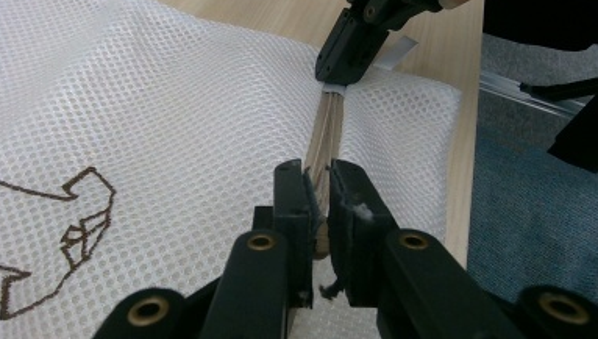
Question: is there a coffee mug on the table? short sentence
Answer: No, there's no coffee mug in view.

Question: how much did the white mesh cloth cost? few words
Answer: Can't tell from the photo.

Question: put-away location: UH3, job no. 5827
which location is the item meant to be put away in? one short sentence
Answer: It goes in location UH3.

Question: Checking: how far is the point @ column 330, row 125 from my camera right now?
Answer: 18.2 centimetres

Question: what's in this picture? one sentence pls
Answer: Black gripper jaws are over a white mesh fabric with a brown line design on it, lying on a light wood table, with a second black gripper at the top holding a bundle of thin tan strands or sticks.

